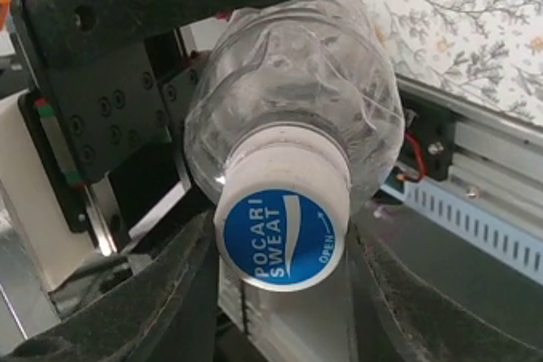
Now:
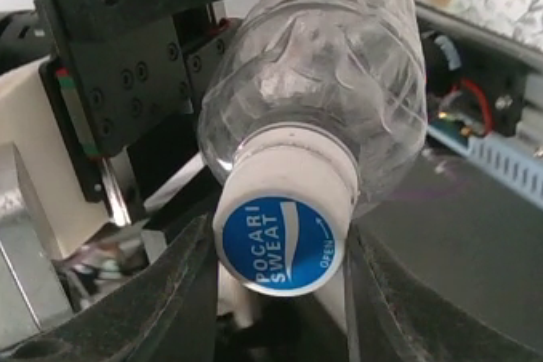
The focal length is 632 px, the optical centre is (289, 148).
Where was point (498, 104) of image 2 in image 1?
[431, 150]
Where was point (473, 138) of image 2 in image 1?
[408, 183]
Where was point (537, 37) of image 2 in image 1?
[463, 88]
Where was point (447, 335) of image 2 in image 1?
on the gripper
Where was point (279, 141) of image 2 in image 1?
moved
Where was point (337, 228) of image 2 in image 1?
moved
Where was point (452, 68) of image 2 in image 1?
hidden
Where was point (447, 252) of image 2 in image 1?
hidden
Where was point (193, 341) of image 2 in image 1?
on the gripper
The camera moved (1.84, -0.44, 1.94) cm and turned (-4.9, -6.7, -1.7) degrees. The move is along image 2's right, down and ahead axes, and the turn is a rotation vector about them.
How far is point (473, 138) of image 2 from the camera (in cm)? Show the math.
Match in image 1: (408, 183)
Lens distortion: small
With the camera's turn undone = (408, 183) rotated by (4.9, 6.7, 1.7) degrees = (486, 134)
Shift in x = 486 - 473 = 13 px
Pixels from centre = 486 - 289 = 197 px
Depth = (focal length * move right - pixels from centre * move ahead) / shift = (632 * 1.84 - 197 * 1.94) / 13 = (1162.88 - 382.18) / 13 = 780.7 / 13 = 60.1 cm
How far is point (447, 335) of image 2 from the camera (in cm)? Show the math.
Match in image 1: it moves with the camera, so can't triangulate
Depth ~ 7.8 cm
